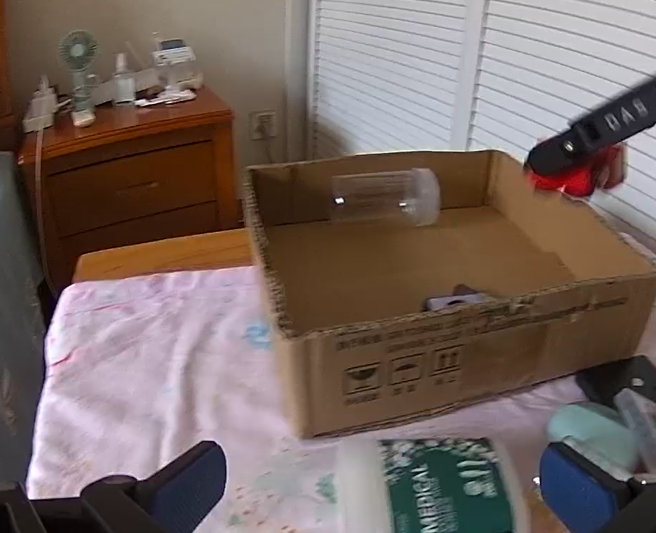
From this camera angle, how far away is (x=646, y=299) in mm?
303

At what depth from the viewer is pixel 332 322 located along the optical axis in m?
0.359

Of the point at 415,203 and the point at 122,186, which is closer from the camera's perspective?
the point at 415,203

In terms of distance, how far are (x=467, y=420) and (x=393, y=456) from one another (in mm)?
87

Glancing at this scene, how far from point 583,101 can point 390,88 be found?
55.1cm

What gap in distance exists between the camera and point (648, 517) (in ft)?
0.217

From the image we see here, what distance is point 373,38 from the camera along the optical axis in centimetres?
114.4

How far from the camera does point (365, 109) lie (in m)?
1.251

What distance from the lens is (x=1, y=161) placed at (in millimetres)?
973

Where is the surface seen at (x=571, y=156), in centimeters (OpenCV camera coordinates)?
(11.0, -5.3, 22.3)

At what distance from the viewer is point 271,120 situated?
5.138 feet

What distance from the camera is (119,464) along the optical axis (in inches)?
10.69

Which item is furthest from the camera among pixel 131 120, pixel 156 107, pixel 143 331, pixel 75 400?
pixel 156 107

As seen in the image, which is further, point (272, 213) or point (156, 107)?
point (156, 107)

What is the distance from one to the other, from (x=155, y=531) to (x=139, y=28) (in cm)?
144.9

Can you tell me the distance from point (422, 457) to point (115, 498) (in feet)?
0.562

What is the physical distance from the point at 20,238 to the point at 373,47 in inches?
33.76

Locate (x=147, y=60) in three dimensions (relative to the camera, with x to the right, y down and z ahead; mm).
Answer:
(-492, -561, 1302)

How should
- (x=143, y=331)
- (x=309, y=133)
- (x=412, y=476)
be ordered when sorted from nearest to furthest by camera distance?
(x=412, y=476)
(x=143, y=331)
(x=309, y=133)

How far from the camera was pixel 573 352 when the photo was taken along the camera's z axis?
309mm

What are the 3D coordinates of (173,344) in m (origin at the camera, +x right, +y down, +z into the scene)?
(-0.109, 0.053, 0.359)

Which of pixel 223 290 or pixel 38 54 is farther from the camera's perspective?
pixel 38 54

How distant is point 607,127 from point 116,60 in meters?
1.200
